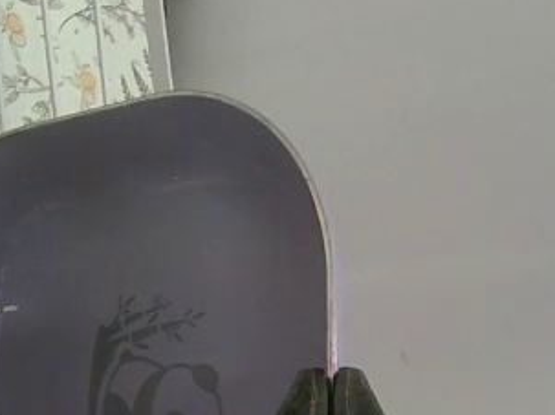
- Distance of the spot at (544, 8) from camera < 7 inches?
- nope
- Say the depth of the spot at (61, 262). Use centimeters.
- The spot at (61, 262) sits about 23 centimeters away.
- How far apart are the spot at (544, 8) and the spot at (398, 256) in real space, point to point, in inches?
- The distance is about 7 inches.
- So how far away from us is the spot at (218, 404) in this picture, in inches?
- Roughly 8 inches from the viewpoint.
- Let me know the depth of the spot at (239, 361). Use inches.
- About 8 inches from the camera.
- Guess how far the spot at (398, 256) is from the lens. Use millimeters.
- 480 millimeters or so.
